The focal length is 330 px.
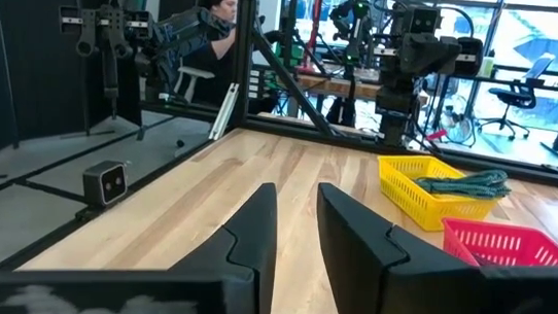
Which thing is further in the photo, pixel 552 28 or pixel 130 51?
pixel 552 28

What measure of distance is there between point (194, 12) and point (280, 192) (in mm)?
596

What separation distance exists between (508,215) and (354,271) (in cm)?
57.4

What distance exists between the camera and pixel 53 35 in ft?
8.389

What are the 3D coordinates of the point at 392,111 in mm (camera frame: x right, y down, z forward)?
(244, -98, 721)

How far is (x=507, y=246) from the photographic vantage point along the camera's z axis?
38.6 centimetres

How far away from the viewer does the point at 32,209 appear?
1.842 meters

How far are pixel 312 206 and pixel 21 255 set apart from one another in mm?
350

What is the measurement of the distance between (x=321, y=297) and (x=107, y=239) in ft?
0.786

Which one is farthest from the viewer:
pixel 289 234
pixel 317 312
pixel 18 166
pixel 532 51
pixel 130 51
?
pixel 532 51

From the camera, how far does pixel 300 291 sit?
332mm

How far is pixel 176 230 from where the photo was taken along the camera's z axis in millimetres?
403

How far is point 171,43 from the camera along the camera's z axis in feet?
2.694

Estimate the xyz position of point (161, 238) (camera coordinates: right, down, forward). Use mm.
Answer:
(-136, 93, 385)

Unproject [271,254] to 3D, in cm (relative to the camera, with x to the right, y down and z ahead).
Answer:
(-0.2, 2.2, 7.6)

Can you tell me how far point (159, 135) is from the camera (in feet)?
10.567

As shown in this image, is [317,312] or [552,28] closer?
[317,312]

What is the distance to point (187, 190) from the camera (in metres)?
0.494

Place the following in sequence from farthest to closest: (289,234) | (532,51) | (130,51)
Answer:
(532,51) → (130,51) → (289,234)

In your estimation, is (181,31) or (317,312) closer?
(317,312)

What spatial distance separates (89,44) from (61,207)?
1.514 meters

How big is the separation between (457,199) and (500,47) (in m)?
4.904

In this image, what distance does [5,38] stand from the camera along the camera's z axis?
7.387 feet
